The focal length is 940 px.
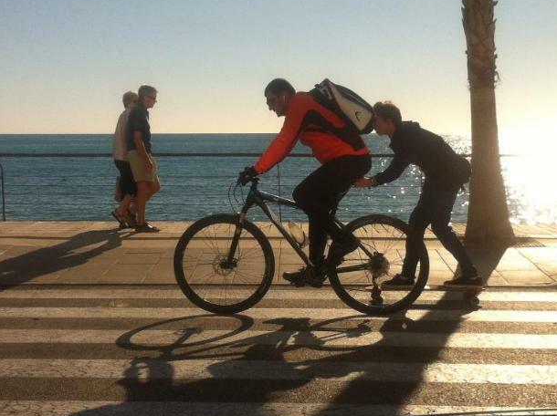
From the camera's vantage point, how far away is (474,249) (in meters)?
10.8

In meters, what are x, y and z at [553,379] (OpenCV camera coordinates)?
(1.50, 0.93, 5.19)

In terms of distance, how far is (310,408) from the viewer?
15.5 feet

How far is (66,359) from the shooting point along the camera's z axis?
5.70 m

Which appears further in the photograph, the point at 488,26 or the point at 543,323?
the point at 488,26

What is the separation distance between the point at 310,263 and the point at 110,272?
278cm

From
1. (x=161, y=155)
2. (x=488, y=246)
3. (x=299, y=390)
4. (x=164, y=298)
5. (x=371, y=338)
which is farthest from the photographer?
(x=161, y=155)

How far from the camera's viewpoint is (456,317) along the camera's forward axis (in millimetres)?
7105

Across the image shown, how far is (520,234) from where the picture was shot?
12.1 m

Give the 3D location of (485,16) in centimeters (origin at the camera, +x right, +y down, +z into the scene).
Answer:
(246, -228, 1119)

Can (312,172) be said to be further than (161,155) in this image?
No

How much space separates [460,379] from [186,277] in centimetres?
264

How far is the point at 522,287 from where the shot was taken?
336 inches

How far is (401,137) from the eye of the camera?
24.0 feet

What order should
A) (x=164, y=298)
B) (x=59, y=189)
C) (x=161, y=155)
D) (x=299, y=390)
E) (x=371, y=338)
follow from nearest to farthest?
(x=299, y=390), (x=371, y=338), (x=164, y=298), (x=161, y=155), (x=59, y=189)

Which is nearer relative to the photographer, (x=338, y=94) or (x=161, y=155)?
(x=338, y=94)

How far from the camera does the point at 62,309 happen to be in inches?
292

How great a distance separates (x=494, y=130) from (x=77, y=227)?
5.77 metres

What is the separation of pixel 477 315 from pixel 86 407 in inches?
139

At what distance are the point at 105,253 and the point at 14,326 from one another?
3711mm

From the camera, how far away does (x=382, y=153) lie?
45.9ft

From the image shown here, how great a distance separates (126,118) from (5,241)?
2259 mm

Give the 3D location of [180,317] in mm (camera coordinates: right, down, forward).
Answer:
(-744, 832, 7136)
